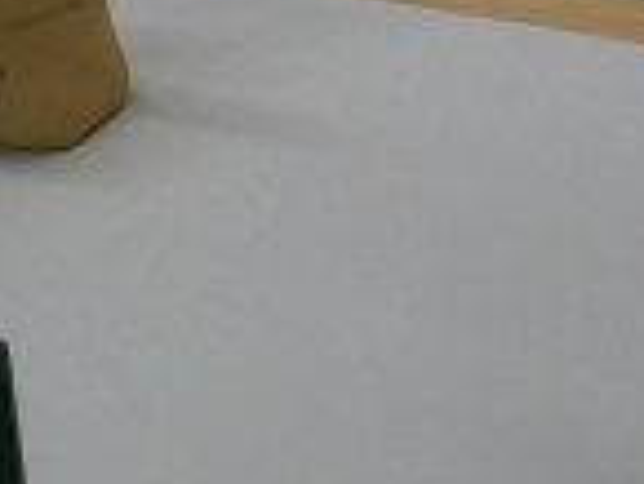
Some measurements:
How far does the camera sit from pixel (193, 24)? 51.7 cm or so.
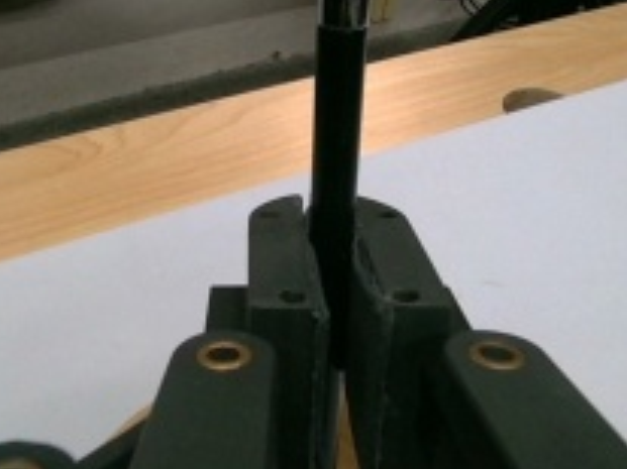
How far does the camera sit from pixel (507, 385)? 6.7 cm or so.
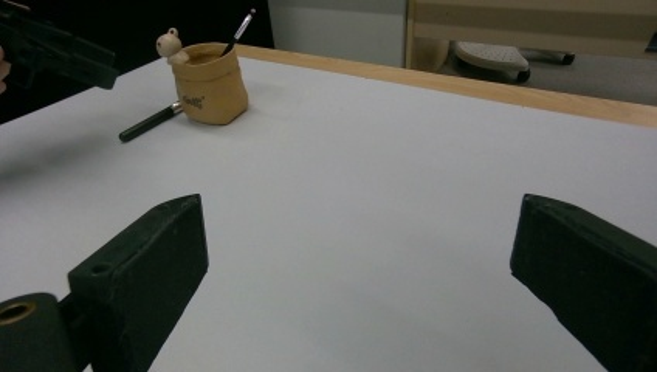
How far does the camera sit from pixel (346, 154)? 34.3 cm or so.
